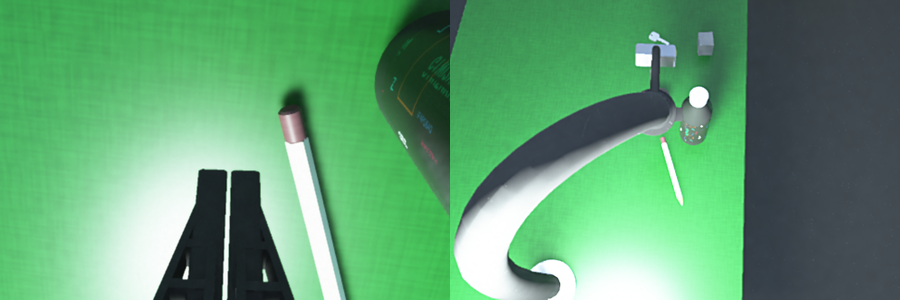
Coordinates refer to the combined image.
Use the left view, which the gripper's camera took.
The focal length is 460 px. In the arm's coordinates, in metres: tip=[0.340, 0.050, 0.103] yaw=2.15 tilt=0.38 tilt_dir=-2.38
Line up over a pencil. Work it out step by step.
Pencil: pixel (315, 218)
Going straight down, the gripper lands at: (248, 75)
Offset right in the picture ≈ 0.033 m
Offset up in the picture ≈ -0.061 m
Picture right, in the arm's axes = (cos(yaw), sin(yaw)) = (cos(2.15), sin(2.15)) = (-0.547, 0.837)
Picture up, in the arm's axes = (-sin(yaw), cos(yaw)) = (-0.837, -0.547)
Move = offset right * picture right + offset up * picture up = 0.033 * (-0.547, 0.837) + (-0.061) * (-0.837, -0.547) = (0.033, 0.061) m
Goal = tip + move = (0.340, 0.050) + (0.033, 0.061) = (0.373, 0.111) m
Distance to move = sqrt(0.033^2 + 0.061^2) = 0.069 m
Lined up before moving (within 0.02 m)? 0.069 >= 0.02, so no
